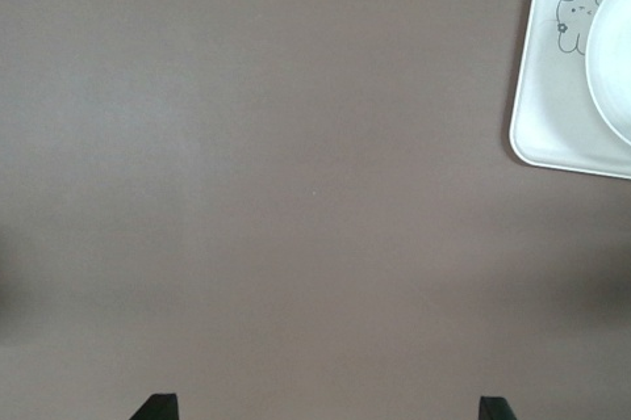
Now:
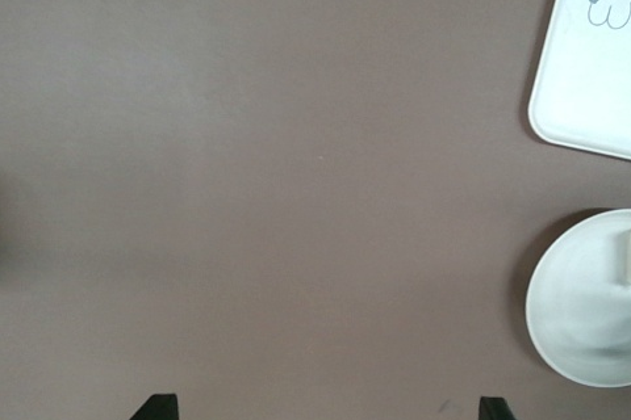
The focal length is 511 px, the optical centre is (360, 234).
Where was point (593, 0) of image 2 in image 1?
[562, 30]
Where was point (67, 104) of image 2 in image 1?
[66, 157]
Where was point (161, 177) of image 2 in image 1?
[160, 222]
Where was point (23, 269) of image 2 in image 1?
[28, 320]
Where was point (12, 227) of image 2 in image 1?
[16, 279]
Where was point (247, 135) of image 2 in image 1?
[242, 176]
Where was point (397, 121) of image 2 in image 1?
[385, 153]
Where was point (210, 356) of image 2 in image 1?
[217, 393]
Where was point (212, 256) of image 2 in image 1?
[214, 295]
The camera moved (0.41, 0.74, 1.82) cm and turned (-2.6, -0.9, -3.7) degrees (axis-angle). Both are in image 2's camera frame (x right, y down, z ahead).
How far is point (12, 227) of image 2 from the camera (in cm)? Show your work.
Match in image 1: (16, 279)
Lens distortion: small
Corrected for the turn = (16, 279) rotated by (2.6, 0.9, 3.7) degrees = (27, 234)
Disparity in x = 27 - 12 = 15 px
Pixels from centre = 27 - 360 = -333 px
Depth = (focal length · move right - pixels from centre · move ahead) / disparity = (511 · 0.41 - (-333) · 1.82) / 15 = (209.51 - (-606.06)) / 15 = 815.57 / 15 = 54.4 cm
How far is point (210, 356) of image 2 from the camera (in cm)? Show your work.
Match in image 1: (217, 393)
Lens distortion: small
Corrected for the turn = (217, 393) rotated by (2.6, 0.9, 3.7) degrees = (218, 358)
Disparity in x = 218 - 210 = 8 px, too small to triangulate
Estimated depth ≈ 57.0 cm
